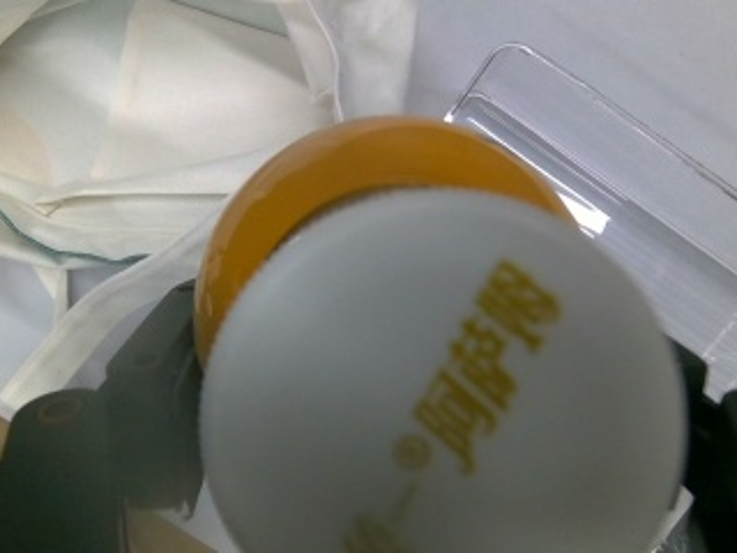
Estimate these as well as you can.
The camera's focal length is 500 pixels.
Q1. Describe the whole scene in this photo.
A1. A bottle with a white cap and an orange-brown body is seen from above, between the dark fingers of a gripper. The cap has gold Chinese characters printed on it. Behind it on a pale surface are a whitish cloth item at the upper left and a clear plastic tray at the right.

Q2. Please tell me the depth of the orange bottle seen at (x=399, y=346) as seen from the camera. Measure in centimeters. Round it. Just the number.
A2. 6

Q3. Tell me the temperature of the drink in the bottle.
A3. Can't tell from the photo.

